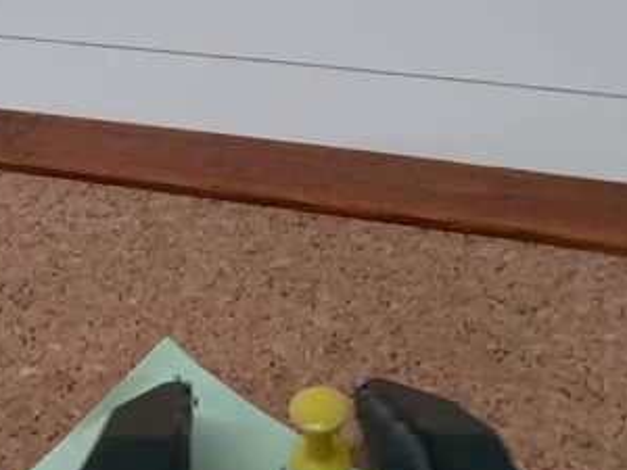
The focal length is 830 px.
[request] How far does the spot at pixel <245, 216> sit from the yellow pin at <322, 435>, in mm?
[reply] around 57 mm
[request] If I'm looking through this camera, how far away is the spot at pixel <396, 218>, in mm?
[reply] around 147 mm
[request] which of the spot at pixel <450, 63> and the yellow pin at <322, 435> does the camera see from farther away
[reply] the spot at pixel <450, 63>
[request] Report the depth value at the spot at pixel <245, 216>. Answer in mm.
[reply] around 146 mm
[request] What's the z-distance of the spot at pixel <207, 239> from the camera, in mm?
[reply] around 140 mm
